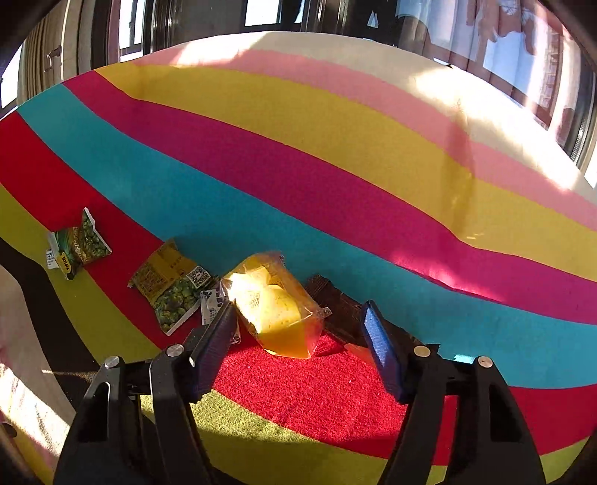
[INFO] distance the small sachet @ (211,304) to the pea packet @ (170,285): 3.2 cm
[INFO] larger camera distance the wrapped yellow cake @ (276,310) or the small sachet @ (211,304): the small sachet
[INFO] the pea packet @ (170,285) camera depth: 13.3 cm
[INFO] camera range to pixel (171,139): 16.3 cm
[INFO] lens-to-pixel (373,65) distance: 11.3 cm
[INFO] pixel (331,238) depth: 15.8 cm
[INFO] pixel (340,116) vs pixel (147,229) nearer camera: pixel (340,116)
